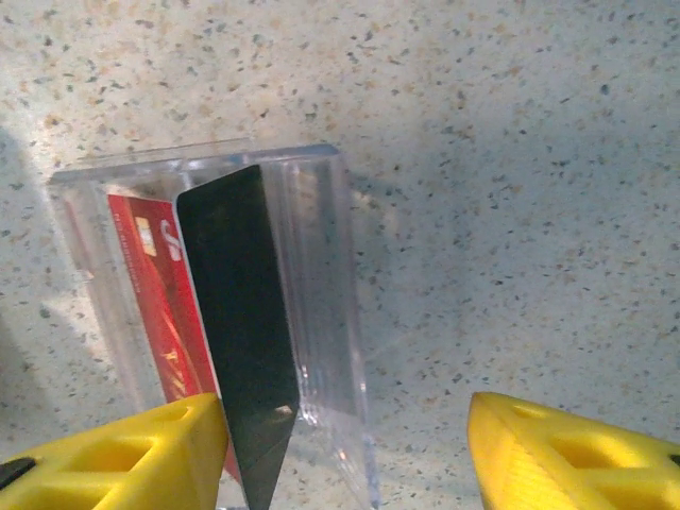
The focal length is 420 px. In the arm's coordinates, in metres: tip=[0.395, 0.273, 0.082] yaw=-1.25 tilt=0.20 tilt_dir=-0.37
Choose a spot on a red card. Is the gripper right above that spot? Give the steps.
Red card: at (159, 308)
Where the gripper would land: (322, 297)
Error right in the picture ≈ -0.051 m
Error up in the picture ≈ 0.008 m, after correcting for the viewing angle (in raw pixels, the point is below the landing spot)
Picture right, in the arm's axes = (cos(yaw), sin(yaw)) = (cos(-1.25), sin(-1.25)) = (0.315, -0.949)
Picture up, in the arm's axes = (-sin(yaw), cos(yaw)) = (0.949, 0.315)
Move = error right × picture right + error up × picture up = -0.051 × (0.315, -0.949) + 0.008 × (0.949, 0.315) = (-0.008, 0.051) m
Target = tip + move = (0.395, 0.273) + (-0.008, 0.051) = (0.387, 0.324) m
Distance to move = √((-0.008)² + 0.051²) = 0.052 m
Lined up (within 0.02 m)? 0.052 ≥ 0.02, so no
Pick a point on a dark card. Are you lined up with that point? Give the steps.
Dark card: at (239, 319)
Where the gripper would land: (322, 297)
Error right in the picture ≈ -0.024 m
Error up in the picture ≈ 0.016 m, after correcting for the viewing angle (in raw pixels, the point is below the landing spot)
Picture right, in the arm's axes = (cos(yaw), sin(yaw)) = (cos(-1.25), sin(-1.25)) = (0.315, -0.949)
Picture up, in the arm's axes = (-sin(yaw), cos(yaw)) = (0.949, 0.315)
Move = error right × picture right + error up × picture up = -0.024 × (0.315, -0.949) + 0.016 × (0.949, 0.315) = (0.008, 0.028) m
Target = tip + move = (0.395, 0.273) + (0.008, 0.028) = (0.403, 0.301) m
Distance to move = √(0.008² + 0.028²) = 0.029 m
Lined up (within 0.02 m)? 0.029 ≥ 0.02, so no
